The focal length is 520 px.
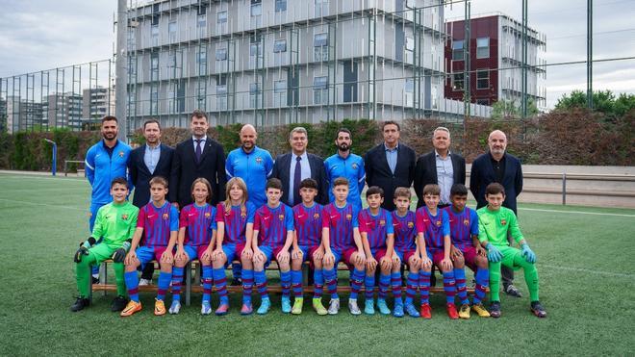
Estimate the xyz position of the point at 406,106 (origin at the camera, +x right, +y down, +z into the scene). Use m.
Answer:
(4.62, -3.74, 27.05)

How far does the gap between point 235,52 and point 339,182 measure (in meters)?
28.8

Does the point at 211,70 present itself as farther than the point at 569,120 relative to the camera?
Yes

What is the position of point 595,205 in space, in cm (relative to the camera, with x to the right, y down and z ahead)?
(783, 76, 1470)

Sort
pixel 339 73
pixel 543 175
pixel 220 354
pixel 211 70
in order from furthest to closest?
1. pixel 211 70
2. pixel 339 73
3. pixel 543 175
4. pixel 220 354

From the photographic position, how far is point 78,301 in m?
4.89

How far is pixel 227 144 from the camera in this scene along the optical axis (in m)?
27.4

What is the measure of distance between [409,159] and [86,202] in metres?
12.0

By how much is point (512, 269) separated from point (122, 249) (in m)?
3.93

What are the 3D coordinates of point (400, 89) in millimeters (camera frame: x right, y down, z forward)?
(4339, -4615, 27172)

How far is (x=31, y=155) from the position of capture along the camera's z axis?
37.1 m

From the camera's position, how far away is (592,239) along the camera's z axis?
347 inches

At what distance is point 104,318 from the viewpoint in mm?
4652

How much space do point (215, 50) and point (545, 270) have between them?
31.1 meters

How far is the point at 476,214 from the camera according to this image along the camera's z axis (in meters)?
5.24

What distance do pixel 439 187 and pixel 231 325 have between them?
2.37 meters

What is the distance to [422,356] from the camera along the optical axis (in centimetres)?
374

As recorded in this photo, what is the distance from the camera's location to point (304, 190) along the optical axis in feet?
17.0

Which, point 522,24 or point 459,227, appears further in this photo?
point 522,24

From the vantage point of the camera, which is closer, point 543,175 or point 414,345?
point 414,345

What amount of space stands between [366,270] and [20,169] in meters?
39.9

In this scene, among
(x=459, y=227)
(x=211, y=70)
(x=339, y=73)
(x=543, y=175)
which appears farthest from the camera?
(x=211, y=70)

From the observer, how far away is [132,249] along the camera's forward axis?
195 inches
